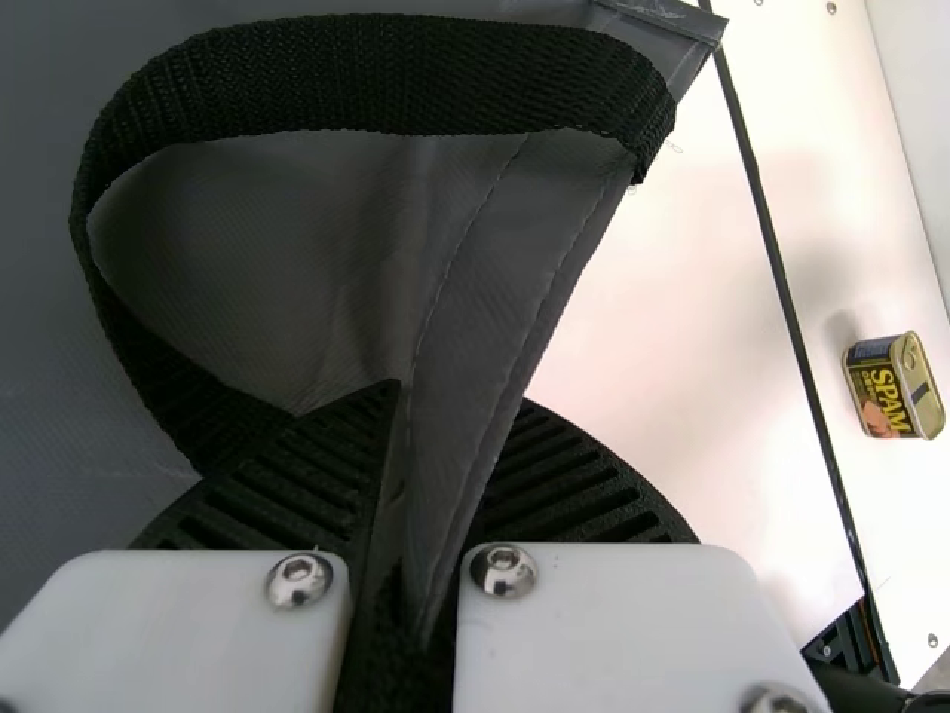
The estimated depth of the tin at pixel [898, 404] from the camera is 52.5 cm.
